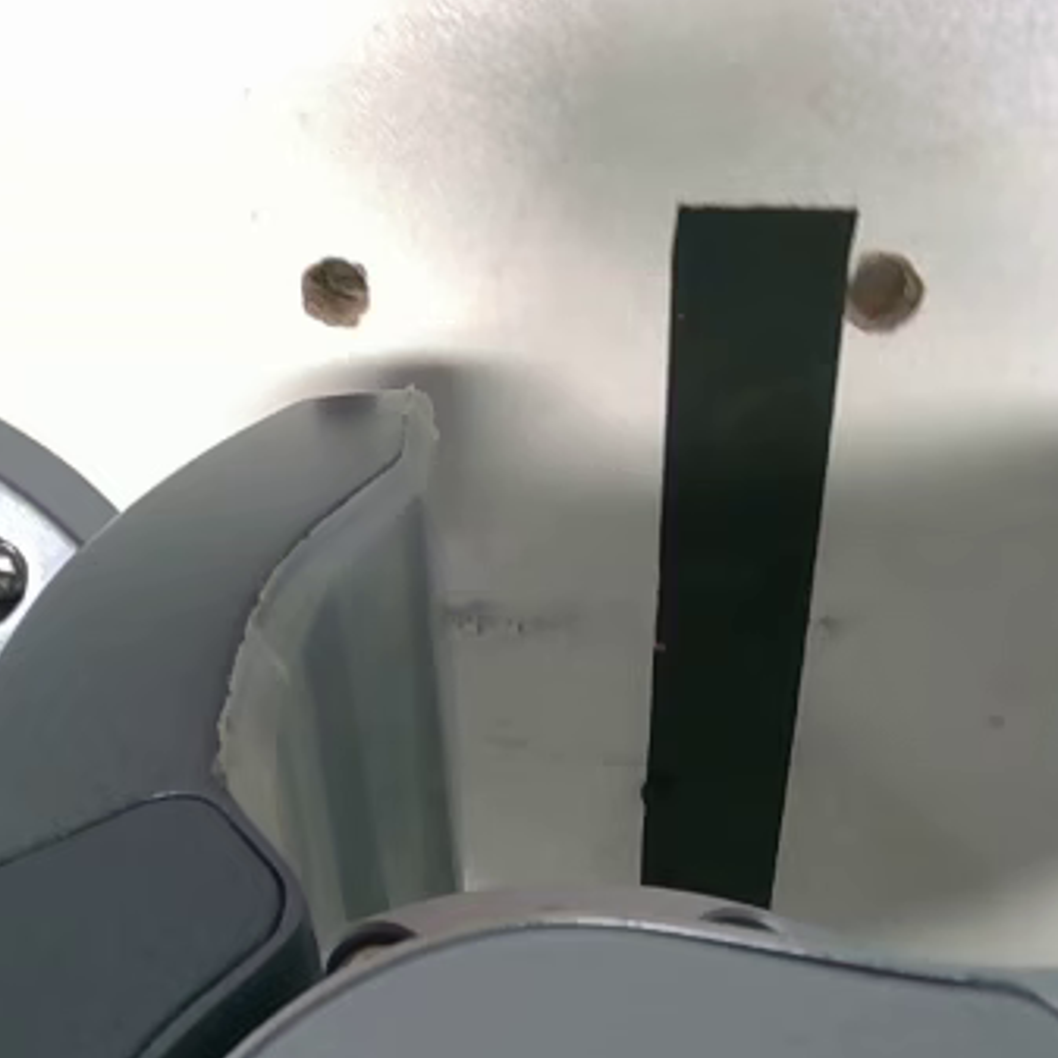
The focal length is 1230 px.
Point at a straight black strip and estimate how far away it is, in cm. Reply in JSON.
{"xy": [758, 277], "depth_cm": 14.2}
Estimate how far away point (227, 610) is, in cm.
8.9
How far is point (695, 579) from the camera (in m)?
0.163
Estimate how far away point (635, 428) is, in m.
0.153
